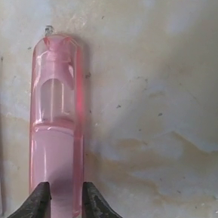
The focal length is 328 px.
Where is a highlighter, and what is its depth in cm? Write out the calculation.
Position in the image: (57, 133)
Opposite edges: (30, 145), (84, 146)
Size in pixels = sqrt((84 - 30)**2 + (146 - 145)**2) = 54 px
True size ~ 2.5 cm
Distance = focal length * true size / size in pixels = 328 * 2.5 / 54 = 15.2 cm
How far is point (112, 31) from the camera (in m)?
0.14
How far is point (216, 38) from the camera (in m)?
0.13
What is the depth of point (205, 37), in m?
0.13
